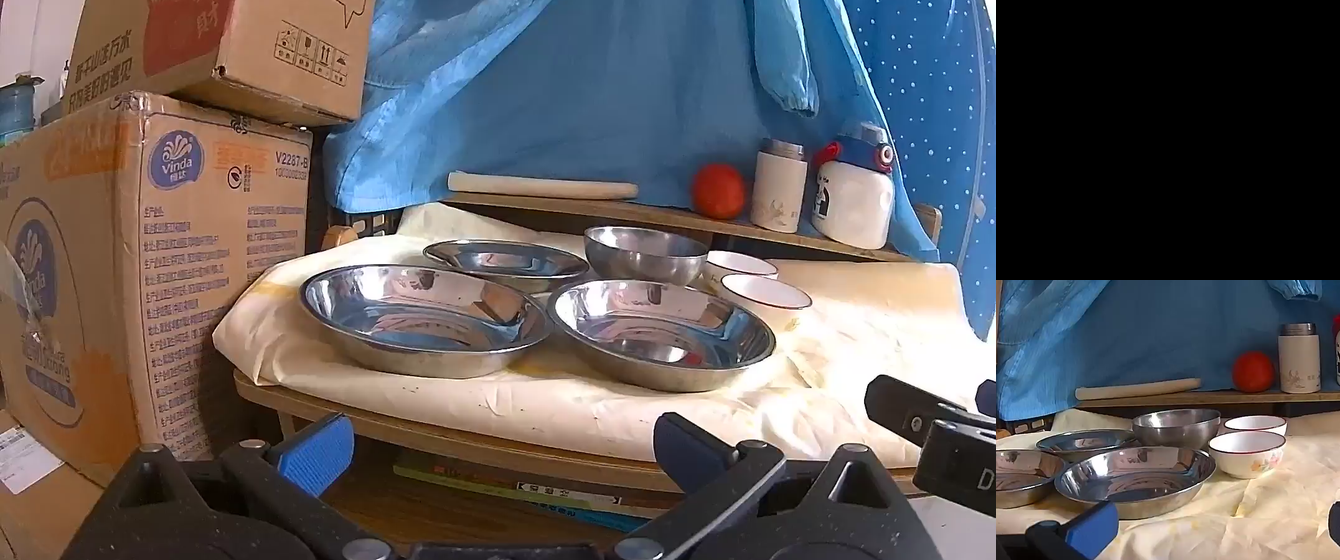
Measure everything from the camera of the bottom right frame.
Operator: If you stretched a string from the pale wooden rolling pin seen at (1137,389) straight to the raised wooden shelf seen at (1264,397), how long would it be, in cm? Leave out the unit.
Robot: 22.4
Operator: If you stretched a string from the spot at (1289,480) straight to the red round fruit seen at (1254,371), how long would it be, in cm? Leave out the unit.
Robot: 23.5
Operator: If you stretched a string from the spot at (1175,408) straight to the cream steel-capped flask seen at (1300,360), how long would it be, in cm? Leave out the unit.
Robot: 22.8
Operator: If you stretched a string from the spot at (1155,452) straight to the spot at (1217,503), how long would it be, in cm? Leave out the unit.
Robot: 10.9
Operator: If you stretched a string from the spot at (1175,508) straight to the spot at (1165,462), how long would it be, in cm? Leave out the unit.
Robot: 9.4
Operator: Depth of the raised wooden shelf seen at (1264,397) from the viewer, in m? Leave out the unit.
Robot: 0.497
